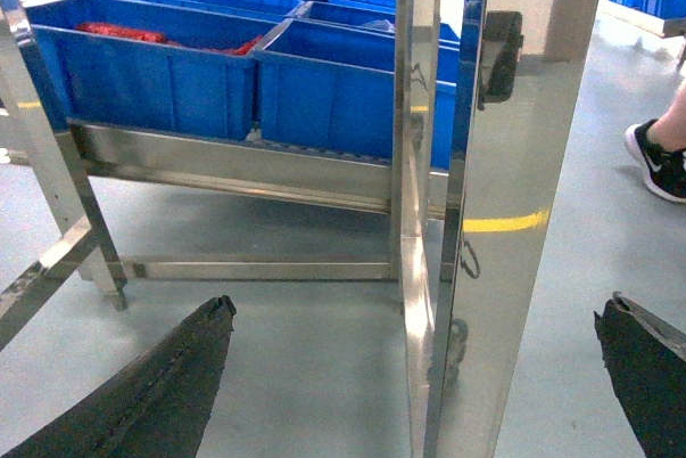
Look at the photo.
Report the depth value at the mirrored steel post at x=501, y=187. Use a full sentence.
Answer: The mirrored steel post at x=501, y=187 appears at a camera distance of 18.2 centimetres.
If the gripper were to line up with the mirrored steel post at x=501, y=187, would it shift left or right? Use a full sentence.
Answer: Relative to the gripper, the mirrored steel post at x=501, y=187 is on the right.
